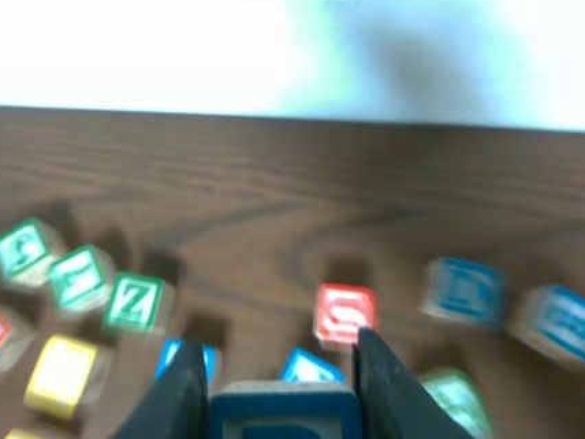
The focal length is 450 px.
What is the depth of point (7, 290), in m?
0.301
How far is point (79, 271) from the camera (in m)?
0.271
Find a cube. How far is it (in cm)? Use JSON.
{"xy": [276, 420], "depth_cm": 7.6}
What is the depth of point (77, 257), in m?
0.275
